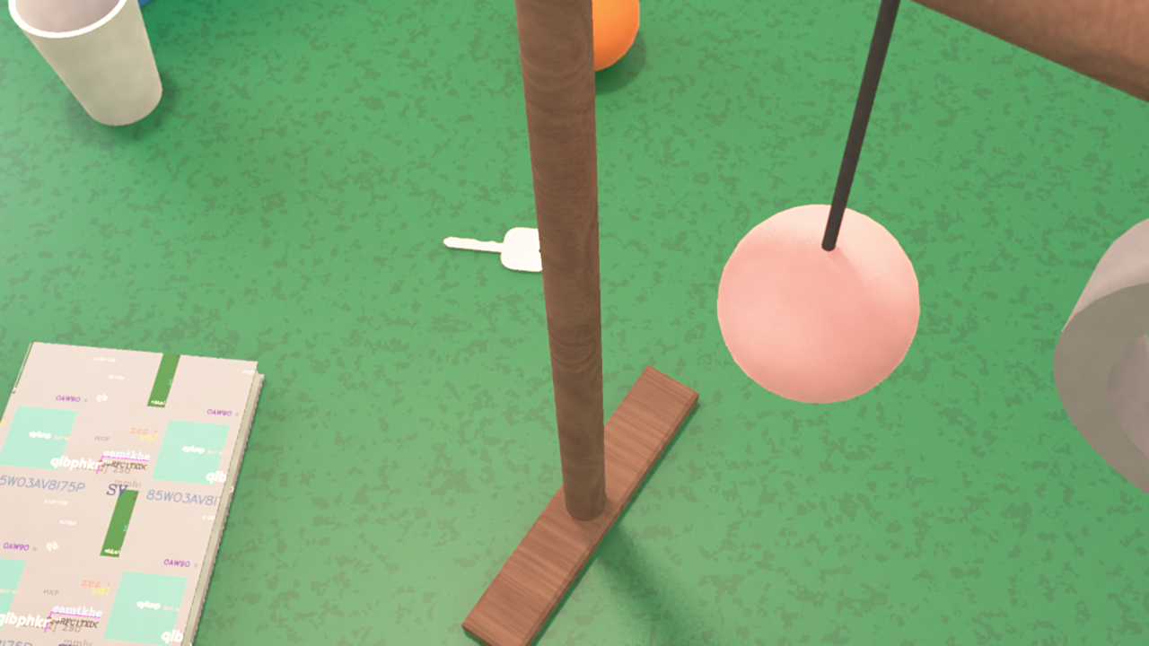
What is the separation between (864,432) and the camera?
24.83 inches

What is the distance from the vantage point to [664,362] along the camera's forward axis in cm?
65.4

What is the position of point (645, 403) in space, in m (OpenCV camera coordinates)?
(0.035, 0.040, 0.629)

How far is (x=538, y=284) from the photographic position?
680 millimetres

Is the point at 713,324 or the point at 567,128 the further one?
the point at 713,324

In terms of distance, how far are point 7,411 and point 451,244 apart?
0.788 ft

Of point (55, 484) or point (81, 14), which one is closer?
point (55, 484)

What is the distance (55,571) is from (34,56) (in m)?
0.344

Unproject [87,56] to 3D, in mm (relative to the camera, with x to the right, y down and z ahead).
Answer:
(-263, -144, 683)

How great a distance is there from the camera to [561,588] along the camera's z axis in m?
0.584

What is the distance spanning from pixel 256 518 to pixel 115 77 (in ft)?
0.880

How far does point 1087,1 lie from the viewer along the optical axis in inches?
8.63

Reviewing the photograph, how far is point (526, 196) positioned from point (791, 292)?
1.298ft

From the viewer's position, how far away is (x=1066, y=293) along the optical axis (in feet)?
2.188

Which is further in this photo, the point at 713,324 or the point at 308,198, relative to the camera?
the point at 308,198

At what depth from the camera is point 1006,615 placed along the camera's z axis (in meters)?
0.582

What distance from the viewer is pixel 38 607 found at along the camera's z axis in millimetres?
583
